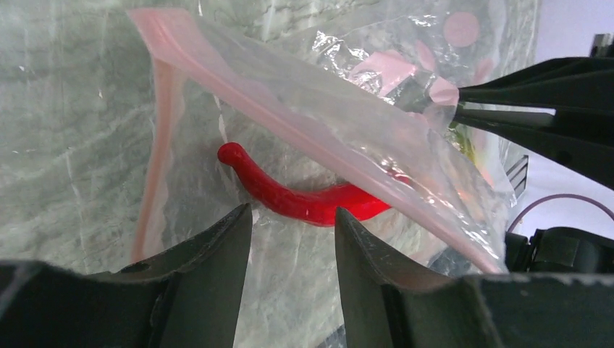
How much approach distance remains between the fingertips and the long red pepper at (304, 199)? It's 2.4 cm.
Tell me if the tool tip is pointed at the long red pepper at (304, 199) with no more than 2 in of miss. yes
